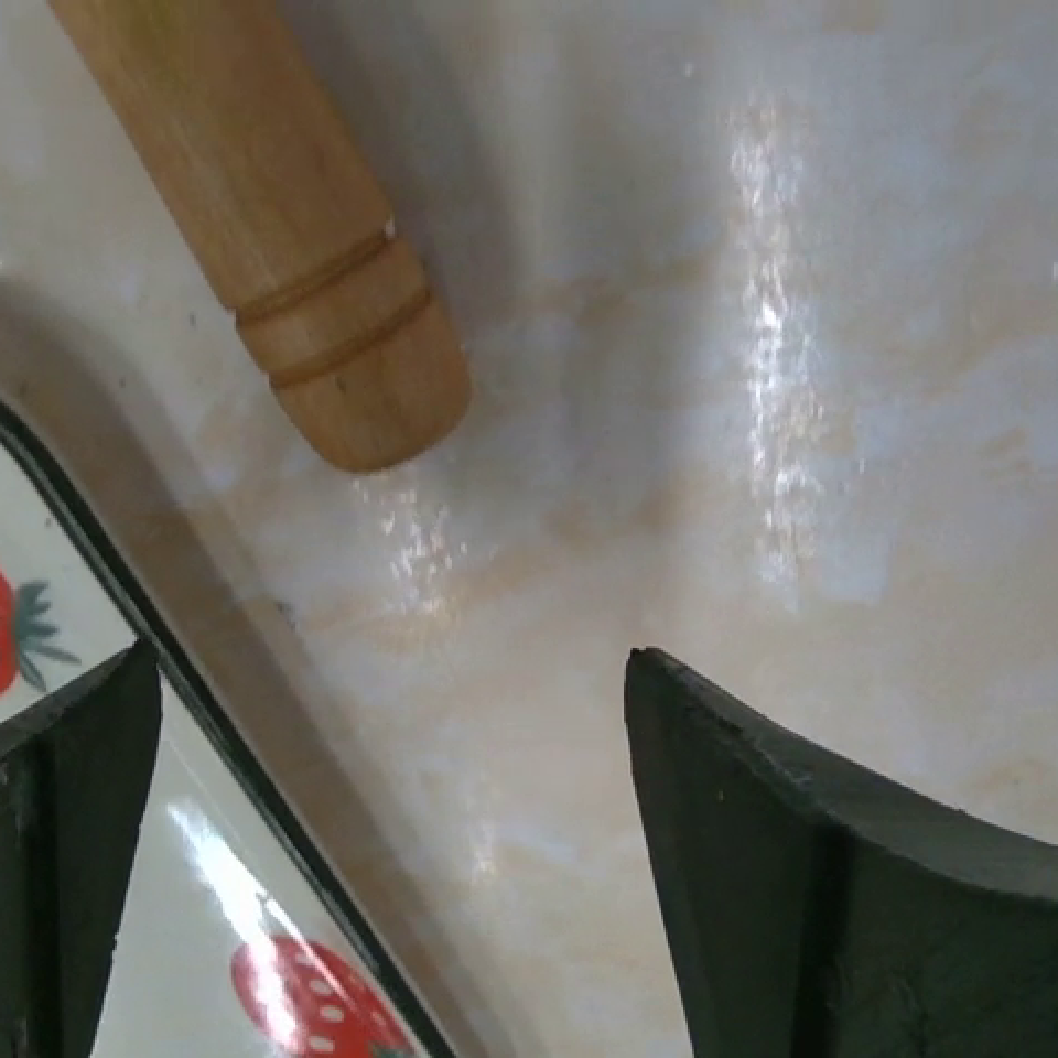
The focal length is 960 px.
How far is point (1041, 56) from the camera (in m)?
0.132
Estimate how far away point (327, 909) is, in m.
0.196
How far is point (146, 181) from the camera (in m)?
0.154
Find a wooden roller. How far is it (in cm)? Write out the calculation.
Position in the image: (243, 144)
Opposite edges: (193, 250), (360, 155)
Size in the image = √((360 − 193)² + (250 − 155)²) = 192 px
True size ≈ 2.6 cm
Depth = focal length × true size / size in the image = 960 × 2.6 / 192 = 13.0 cm
